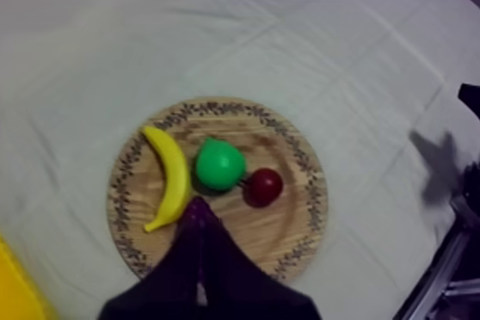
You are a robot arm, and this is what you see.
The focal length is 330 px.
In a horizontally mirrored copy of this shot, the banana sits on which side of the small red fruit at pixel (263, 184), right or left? right
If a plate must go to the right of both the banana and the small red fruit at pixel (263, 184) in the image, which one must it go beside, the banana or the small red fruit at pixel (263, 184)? the small red fruit
